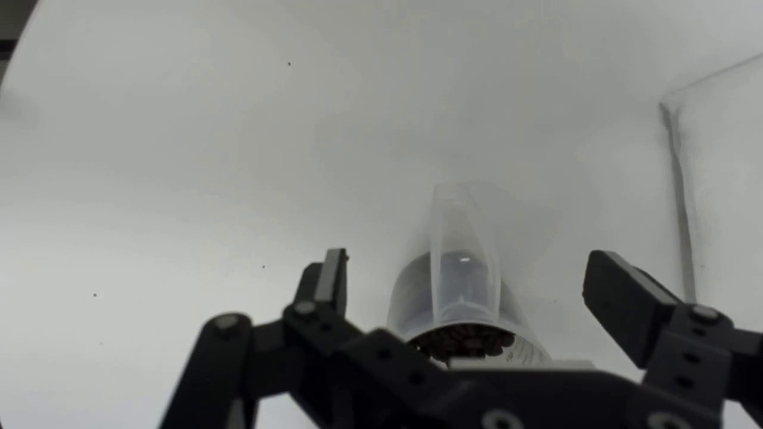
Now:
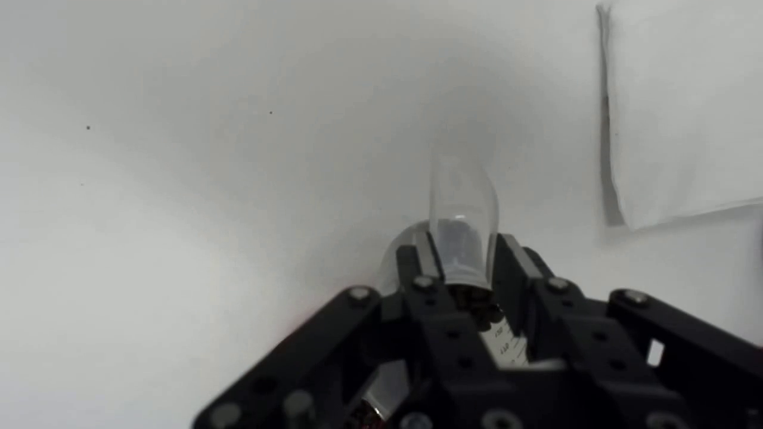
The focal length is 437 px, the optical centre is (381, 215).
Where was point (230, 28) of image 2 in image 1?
[200, 193]
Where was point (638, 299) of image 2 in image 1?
on the gripper
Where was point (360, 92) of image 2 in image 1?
[351, 238]
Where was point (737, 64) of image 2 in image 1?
out of view
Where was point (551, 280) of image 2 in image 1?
on the gripper
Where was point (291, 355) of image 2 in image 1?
on the gripper
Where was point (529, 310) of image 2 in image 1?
on the gripper
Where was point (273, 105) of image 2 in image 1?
[258, 260]
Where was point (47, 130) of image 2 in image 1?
[55, 303]
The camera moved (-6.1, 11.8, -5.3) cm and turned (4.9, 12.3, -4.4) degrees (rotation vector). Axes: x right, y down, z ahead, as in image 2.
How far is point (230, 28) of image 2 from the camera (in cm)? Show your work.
Match in image 1: (200, 193)
Lens distortion: small
Without the rotation = (200, 193) rotated by (-4.9, -12.3, 4.4) degrees = (79, 211)
Disparity in y = 211 − 28 = 183 px
Pixels from centre = 211 − 215 = -4 px
Depth = (focal length × move down − pixels from centre × move ahead) ÷ disparity = (437 × 11.8 − (-4) × (-5.3)) ÷ 183 = (5156.6 − 21.2) ÷ 183 = 5135.4 ÷ 183 = 28.1 cm
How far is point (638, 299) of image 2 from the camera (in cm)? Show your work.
Match in image 1: it moves with the camera, so can't triangulate
Estimated depth ≈ 11.9 cm
